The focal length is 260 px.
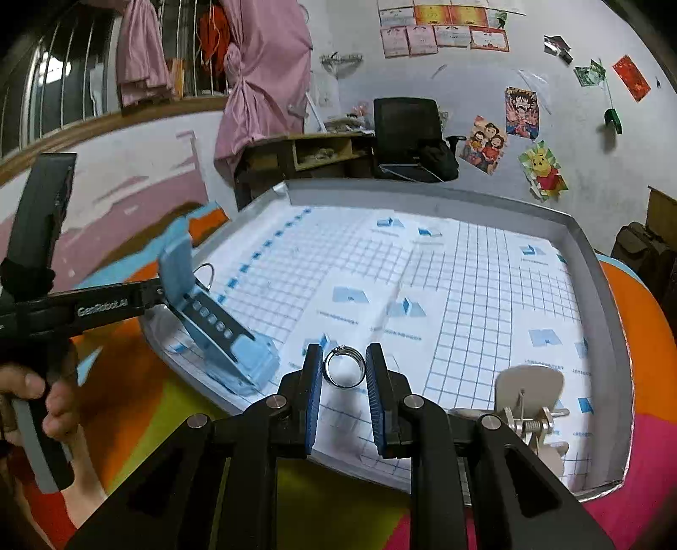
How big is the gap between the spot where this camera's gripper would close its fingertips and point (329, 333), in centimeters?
4.3

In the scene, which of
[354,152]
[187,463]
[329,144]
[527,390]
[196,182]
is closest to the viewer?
[187,463]

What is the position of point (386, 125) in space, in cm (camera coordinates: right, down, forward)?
(30.5, -105.7, 146.6)

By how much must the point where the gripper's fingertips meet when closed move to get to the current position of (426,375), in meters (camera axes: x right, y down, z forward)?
(0.048, 0.015, 0.008)

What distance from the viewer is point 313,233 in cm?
26.4

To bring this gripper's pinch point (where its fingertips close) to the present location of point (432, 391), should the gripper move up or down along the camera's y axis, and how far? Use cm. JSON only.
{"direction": "down", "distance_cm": 2.2}

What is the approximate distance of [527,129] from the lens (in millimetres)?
1191

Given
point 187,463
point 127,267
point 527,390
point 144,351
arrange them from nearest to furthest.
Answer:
point 187,463
point 527,390
point 144,351
point 127,267

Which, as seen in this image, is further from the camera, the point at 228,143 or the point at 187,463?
the point at 228,143

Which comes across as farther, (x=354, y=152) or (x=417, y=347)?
(x=354, y=152)

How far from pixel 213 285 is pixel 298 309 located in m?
0.100

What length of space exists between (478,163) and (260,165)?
4.854ft

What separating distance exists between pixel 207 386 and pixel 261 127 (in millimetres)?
1322

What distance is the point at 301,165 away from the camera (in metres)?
1.019

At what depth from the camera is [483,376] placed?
0.128 meters

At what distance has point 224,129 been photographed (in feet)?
3.138

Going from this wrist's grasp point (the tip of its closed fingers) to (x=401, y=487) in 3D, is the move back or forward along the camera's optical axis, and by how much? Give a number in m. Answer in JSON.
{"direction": "back", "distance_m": 0.052}

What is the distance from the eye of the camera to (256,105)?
1063 millimetres

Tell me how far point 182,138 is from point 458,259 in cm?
115.4

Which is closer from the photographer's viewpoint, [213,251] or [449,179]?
[213,251]

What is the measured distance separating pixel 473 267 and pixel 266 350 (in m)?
0.168

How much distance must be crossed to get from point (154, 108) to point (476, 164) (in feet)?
6.367

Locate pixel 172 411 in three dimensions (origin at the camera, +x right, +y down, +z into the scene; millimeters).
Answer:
(-140, 105, 165)

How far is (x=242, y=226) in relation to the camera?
274mm

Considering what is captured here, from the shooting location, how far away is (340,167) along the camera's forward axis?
1.933 meters

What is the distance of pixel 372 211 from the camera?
0.281 metres

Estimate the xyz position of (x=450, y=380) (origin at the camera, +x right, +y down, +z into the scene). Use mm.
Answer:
(63, 54, 132)
